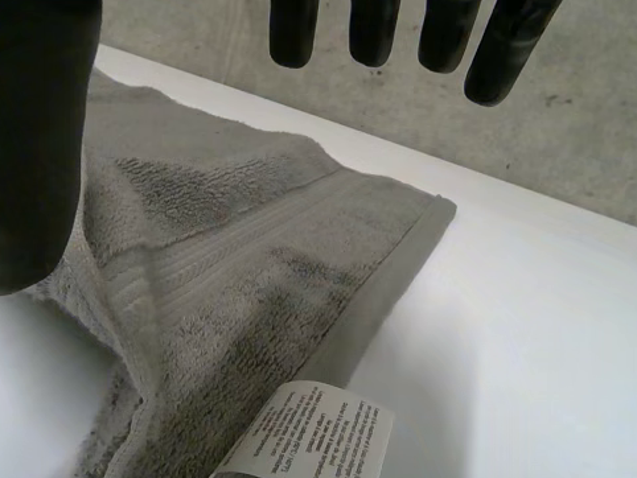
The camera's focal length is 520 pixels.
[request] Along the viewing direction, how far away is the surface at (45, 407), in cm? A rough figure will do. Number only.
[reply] 18
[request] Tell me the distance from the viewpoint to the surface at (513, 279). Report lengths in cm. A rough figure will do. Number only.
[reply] 37
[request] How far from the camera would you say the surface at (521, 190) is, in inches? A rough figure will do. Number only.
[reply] 25
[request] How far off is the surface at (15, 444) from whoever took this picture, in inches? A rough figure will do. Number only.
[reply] 7
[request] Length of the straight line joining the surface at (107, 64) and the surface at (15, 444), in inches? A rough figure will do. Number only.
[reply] 24
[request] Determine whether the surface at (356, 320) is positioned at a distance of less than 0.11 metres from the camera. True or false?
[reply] false
